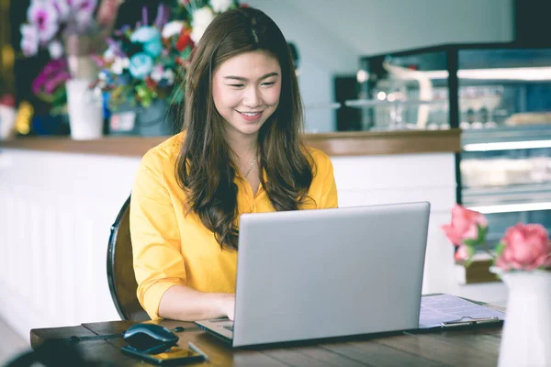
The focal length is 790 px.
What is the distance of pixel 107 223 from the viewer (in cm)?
316

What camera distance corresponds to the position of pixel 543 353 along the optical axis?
101 centimetres

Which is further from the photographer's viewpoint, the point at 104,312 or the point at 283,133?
the point at 104,312

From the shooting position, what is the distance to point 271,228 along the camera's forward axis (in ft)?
3.97

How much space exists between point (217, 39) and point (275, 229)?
70 cm

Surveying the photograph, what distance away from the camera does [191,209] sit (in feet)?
5.78

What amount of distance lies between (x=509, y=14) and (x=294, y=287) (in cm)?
456

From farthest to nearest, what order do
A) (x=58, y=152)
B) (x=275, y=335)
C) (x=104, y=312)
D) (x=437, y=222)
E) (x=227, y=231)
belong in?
(x=58, y=152) → (x=104, y=312) → (x=437, y=222) → (x=227, y=231) → (x=275, y=335)

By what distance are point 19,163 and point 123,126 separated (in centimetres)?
131

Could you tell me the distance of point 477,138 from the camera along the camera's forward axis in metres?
3.16

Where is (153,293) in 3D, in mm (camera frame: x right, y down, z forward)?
(-251, 226, 1626)

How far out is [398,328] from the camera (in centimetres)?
136

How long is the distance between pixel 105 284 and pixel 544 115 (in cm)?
199

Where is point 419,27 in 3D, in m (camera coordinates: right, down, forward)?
(0.97, -1.06, 5.34)

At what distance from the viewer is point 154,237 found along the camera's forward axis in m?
1.72

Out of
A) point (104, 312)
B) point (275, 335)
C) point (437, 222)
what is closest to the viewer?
point (275, 335)

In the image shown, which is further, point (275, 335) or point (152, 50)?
point (152, 50)

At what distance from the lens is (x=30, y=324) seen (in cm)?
439

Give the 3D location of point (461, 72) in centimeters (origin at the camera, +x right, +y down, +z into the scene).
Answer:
(76, -45, 322)

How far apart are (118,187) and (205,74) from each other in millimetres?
1455

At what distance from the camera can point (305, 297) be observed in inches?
49.4

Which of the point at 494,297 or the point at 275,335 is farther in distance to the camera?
the point at 494,297

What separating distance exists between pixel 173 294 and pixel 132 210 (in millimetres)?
265
